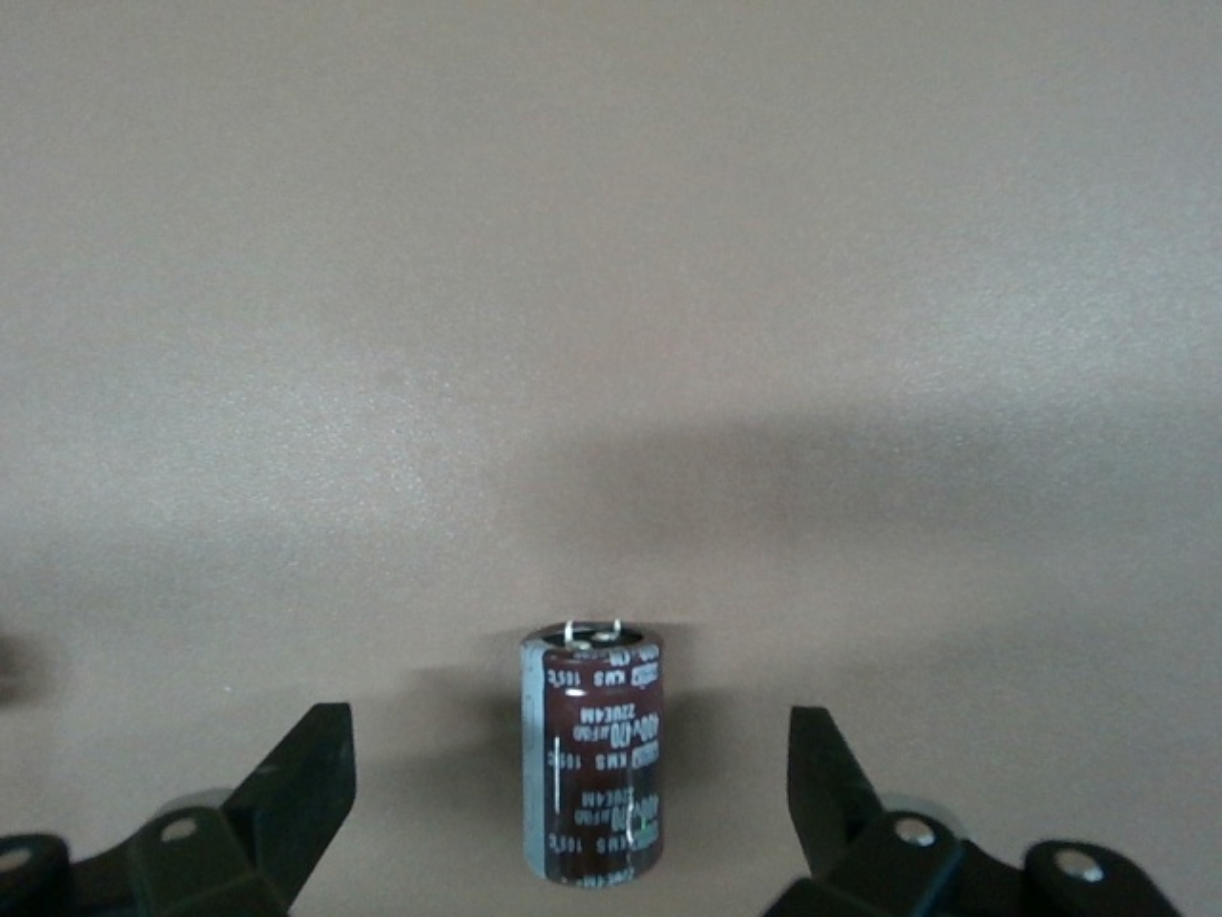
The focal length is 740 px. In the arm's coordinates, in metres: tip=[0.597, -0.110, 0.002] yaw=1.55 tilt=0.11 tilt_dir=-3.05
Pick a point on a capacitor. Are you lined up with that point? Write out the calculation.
Capacitor: pixel (592, 673)
Spot straight below the gripper: (570, 746)
Gap right in the image ≈ 0.006 m
Gap up in the image ≈ 0.022 m
Image right, in the arm's axes = (cos(yaw), sin(yaw)) = (cos(1.55), sin(1.55)) = (0.021, 1.000)
Image up, in the arm's axes = (-sin(yaw), cos(yaw)) = (-1.000, 0.021)
Move = gap right × image right + gap up × image up = 0.006 × (0.021, 1.000) + 0.022 × (-1.000, 0.021) = (-0.022, 0.006) m
Target = tip + move = (0.597, -0.110) + (-0.022, 0.006) = (0.575, -0.104) m
Distance to move = √((-0.022)² + 0.006²) = 0.023 m
Lined up (within 0.02 m)? 0.023 ≥ 0.02, so no
